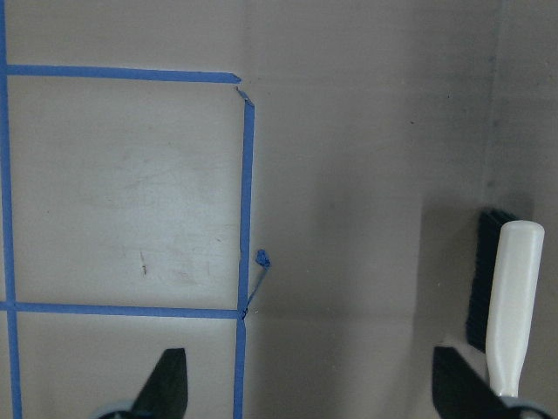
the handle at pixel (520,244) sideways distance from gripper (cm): 20 to the right
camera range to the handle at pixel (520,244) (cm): 36
